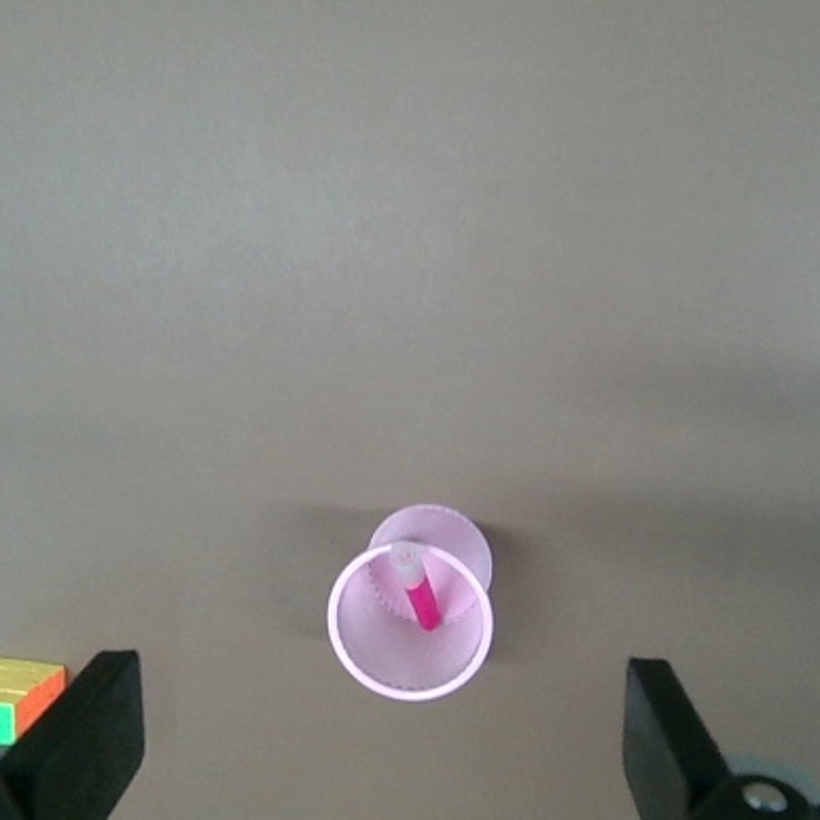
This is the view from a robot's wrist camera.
Is the pointing axis of your fingers within 0.8 in of the pink marker at pixel (410, 566)? Answer: nope
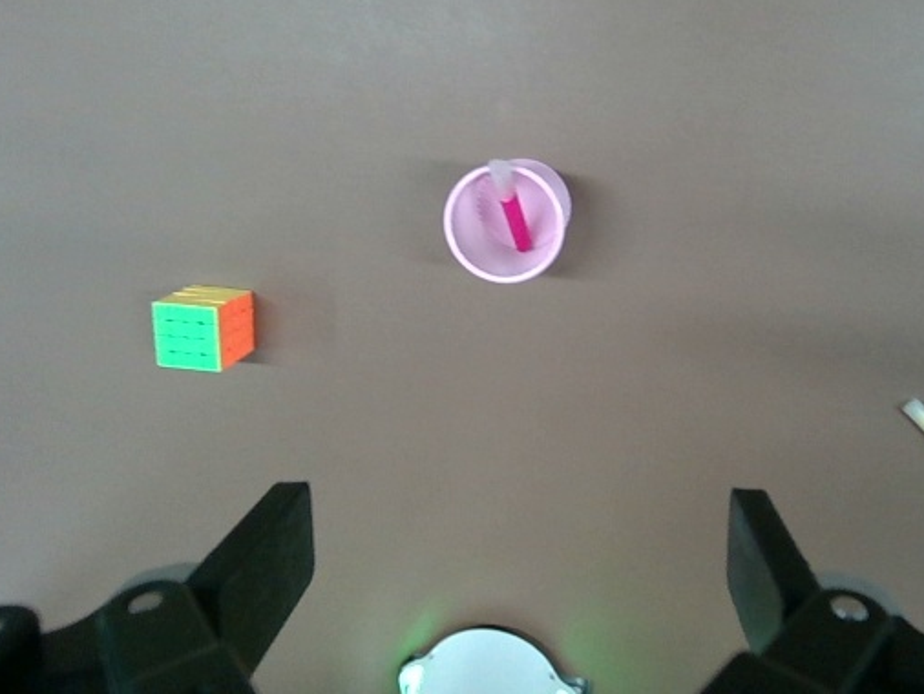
Is the pointing axis of your fingers within 2 in of the pink cup at pixel (477, 229)? Answer: nope
